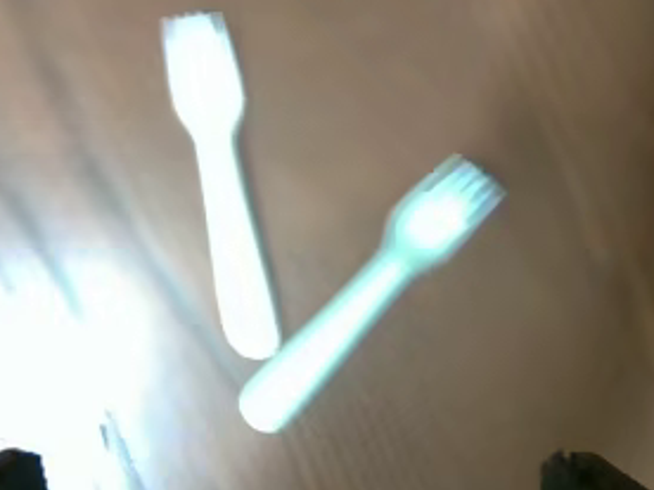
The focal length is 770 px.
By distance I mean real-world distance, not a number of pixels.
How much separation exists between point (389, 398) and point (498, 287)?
0.075 meters

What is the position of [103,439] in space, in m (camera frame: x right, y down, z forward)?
(-0.109, 0.094, 0.371)

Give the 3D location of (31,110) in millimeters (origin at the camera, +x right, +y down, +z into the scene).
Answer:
(-142, -65, 360)

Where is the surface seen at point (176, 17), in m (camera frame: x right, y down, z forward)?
(-0.072, -0.109, 0.362)

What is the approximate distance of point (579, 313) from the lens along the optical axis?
14.97 inches

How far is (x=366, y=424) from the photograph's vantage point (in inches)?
14.86

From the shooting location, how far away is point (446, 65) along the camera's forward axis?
14.57 inches

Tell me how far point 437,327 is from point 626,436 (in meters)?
0.108

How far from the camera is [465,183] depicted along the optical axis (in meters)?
0.372

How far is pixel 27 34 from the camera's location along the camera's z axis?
0.358m

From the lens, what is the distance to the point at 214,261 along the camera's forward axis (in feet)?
1.210

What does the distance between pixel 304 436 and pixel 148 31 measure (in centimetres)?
20.9

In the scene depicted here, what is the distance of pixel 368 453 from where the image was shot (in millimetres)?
378

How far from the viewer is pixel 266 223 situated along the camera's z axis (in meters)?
0.369

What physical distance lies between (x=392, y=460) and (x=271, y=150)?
0.529 feet

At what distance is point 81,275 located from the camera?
0.366 metres

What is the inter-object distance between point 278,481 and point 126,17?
0.773 feet

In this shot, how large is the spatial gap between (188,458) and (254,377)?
5.1cm
